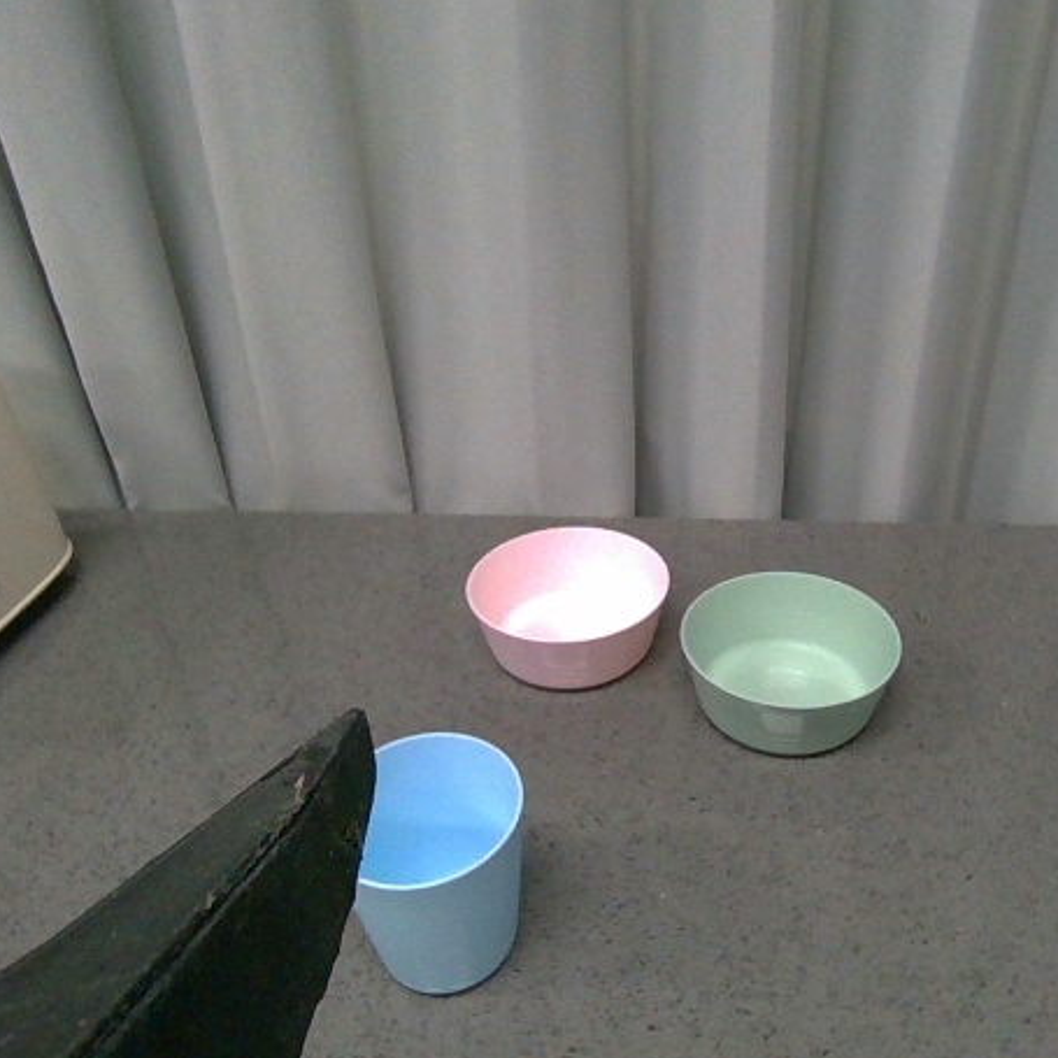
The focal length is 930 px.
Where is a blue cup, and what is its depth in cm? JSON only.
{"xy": [442, 842], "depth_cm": 40.7}
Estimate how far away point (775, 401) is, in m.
0.663
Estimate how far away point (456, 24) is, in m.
0.536
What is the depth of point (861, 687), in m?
0.515
